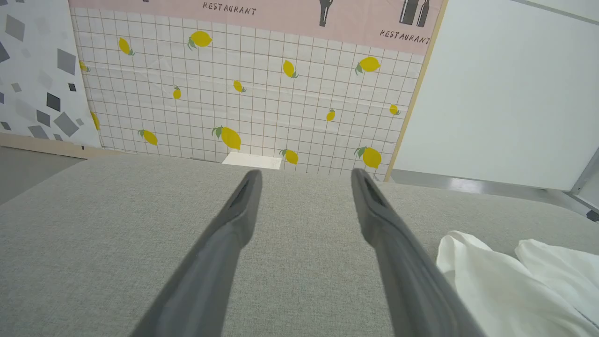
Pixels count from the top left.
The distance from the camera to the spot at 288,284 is 23.2 cm.
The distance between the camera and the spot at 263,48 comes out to 80.0 cm.
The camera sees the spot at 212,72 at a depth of 84.1 cm.
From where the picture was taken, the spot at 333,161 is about 98.7 cm away.
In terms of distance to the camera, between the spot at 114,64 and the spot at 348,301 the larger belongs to the spot at 114,64.
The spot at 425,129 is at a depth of 108.5 cm.
